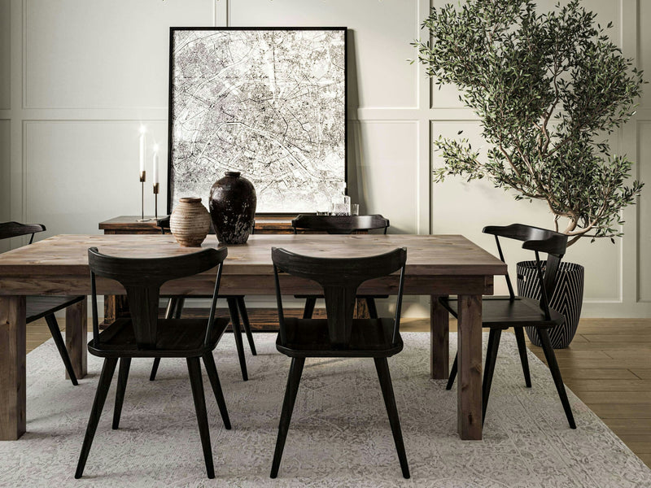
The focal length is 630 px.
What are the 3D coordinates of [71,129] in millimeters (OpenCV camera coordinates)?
(-1869, -840, 4613)

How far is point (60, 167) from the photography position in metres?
4.64

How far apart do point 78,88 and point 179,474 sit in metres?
3.34

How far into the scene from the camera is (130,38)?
457 centimetres

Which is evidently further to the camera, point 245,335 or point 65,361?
point 245,335

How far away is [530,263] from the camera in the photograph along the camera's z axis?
4.15 metres

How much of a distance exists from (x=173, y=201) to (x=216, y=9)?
4.68 ft

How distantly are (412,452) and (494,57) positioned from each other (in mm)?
2540

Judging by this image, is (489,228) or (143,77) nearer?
(489,228)

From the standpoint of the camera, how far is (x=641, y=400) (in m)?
2.95

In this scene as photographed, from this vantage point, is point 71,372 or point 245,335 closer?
point 71,372

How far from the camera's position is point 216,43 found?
4.52m

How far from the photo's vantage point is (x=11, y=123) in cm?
459

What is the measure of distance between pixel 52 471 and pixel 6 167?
309cm

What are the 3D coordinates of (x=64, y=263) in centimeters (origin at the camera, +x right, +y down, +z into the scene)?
(-100, 7, 240)

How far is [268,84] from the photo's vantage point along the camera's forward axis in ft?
14.8

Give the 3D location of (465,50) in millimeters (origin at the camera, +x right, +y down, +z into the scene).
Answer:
(894, -1231, 3998)

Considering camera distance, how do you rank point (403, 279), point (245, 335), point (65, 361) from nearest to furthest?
point (403, 279) → point (65, 361) → point (245, 335)

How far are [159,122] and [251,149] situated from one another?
0.72 meters

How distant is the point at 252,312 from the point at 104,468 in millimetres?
2191

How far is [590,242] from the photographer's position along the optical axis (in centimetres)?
466

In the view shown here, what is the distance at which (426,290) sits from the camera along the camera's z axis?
2.45 meters

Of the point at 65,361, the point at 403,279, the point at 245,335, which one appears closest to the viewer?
the point at 403,279
